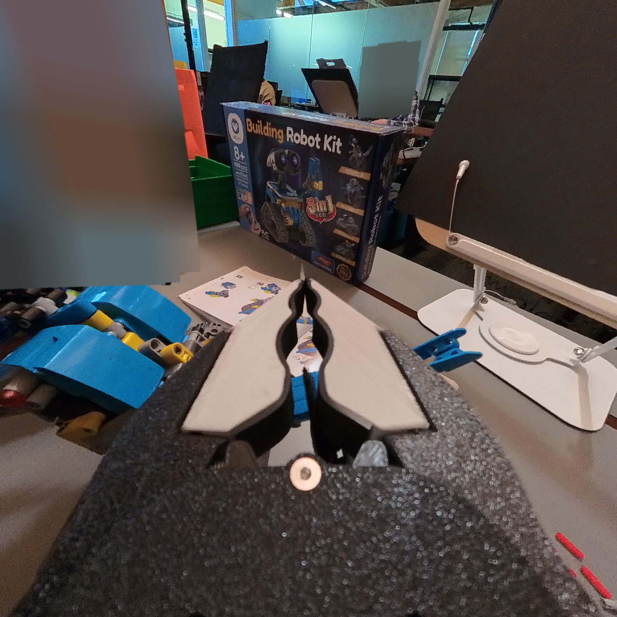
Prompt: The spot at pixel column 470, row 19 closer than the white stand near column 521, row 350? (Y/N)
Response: N

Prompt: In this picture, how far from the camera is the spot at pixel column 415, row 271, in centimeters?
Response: 51

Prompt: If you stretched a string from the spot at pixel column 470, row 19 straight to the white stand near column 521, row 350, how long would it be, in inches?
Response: 190

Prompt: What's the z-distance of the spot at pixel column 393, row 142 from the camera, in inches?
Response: 13

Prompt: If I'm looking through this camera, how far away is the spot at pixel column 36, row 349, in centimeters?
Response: 11

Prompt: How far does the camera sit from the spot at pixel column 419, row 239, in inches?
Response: 87

